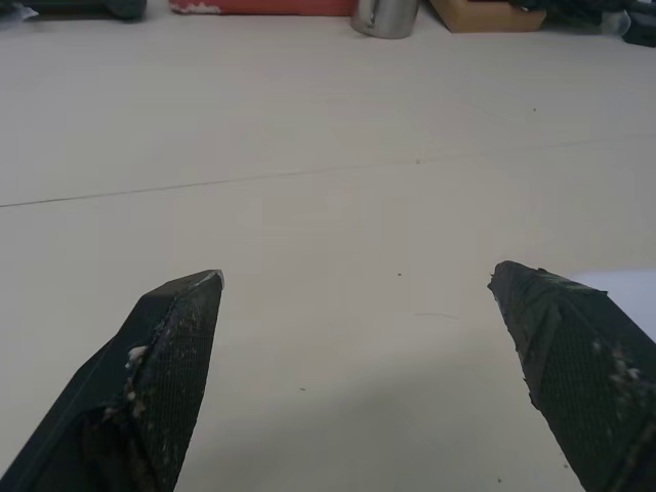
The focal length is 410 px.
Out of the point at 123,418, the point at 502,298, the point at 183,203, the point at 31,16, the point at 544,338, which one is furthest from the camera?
the point at 31,16

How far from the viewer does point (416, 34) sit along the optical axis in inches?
17.54

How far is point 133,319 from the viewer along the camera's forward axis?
0.071 meters

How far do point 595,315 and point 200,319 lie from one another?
75 millimetres

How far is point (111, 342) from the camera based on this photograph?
6.6 centimetres

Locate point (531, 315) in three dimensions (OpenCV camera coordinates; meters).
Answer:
(0.043, 0.014, 0.084)

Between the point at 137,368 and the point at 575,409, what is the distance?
0.243 ft

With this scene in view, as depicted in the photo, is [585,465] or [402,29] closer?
[585,465]

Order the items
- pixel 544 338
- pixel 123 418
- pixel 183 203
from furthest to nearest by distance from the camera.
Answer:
pixel 183 203
pixel 544 338
pixel 123 418

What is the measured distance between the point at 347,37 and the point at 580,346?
0.426 meters

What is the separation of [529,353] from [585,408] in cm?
1.9

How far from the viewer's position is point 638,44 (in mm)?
487

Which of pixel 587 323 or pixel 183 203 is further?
pixel 183 203

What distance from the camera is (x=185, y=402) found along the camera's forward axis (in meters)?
0.075

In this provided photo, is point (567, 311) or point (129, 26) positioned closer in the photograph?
point (567, 311)

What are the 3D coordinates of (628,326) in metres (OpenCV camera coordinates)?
(0.050, 0.013, 0.067)

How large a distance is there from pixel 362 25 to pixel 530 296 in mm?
423

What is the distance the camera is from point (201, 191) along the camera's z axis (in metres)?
0.230

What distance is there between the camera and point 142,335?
66 mm

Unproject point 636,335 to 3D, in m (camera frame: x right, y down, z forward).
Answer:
(0.050, 0.014, 0.065)

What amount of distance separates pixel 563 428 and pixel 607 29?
61.1 cm

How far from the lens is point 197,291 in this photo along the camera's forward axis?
85mm

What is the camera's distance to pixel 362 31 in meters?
0.432
